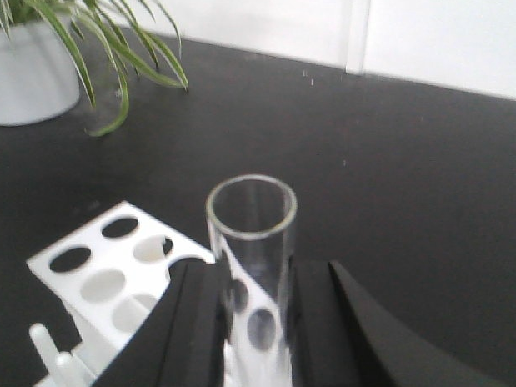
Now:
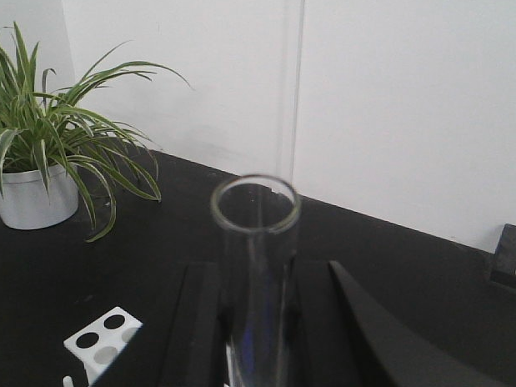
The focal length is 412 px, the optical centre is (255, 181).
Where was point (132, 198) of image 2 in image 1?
[149, 86]
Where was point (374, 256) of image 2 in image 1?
[507, 140]
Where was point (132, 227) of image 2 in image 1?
[152, 117]
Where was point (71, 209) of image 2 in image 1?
[69, 99]
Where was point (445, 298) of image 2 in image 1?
out of view
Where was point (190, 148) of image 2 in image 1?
[221, 25]
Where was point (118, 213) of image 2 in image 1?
[132, 101]
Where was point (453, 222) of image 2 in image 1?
out of view
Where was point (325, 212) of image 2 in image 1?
[417, 90]
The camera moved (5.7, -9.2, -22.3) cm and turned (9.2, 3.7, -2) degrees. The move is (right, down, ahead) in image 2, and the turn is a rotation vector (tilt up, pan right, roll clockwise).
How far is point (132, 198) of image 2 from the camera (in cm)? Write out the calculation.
In image 1: (149, 86)
Lens distortion: small
Corrected for the turn = (149, 86) rotated by (-9.2, -3.7, 2) degrees = (125, 149)
Disparity in y = 149 − 198 = -49 px
Pixels from centre = 149 − 181 = -32 px
Depth = (focal length × move down − pixels from centre × move ahead) / disparity = (412 × (-9.2) − (-32) × (-22.3)) / (-49) = (-3790.4 − 713.6) / (-49) = -4504 / (-49) = 91.9 cm
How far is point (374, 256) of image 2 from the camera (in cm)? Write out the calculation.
In image 1: (507, 140)
Lens distortion: small
Corrected for the turn = (507, 140) rotated by (-9.2, -3.7, 2) degrees = (472, 215)
Disparity in x = 472 − 374 = 98 px
Pixels from centre = 472 − 255 = 217 px
Depth = (focal length × move right − pixels from centre × move ahead) / disparity = (412 × 5.7 − 217 × (-22.3)) / 98 = (2348.4 − (-4839.1)) / 98 = 7187.5 / 98 = 73.3 cm
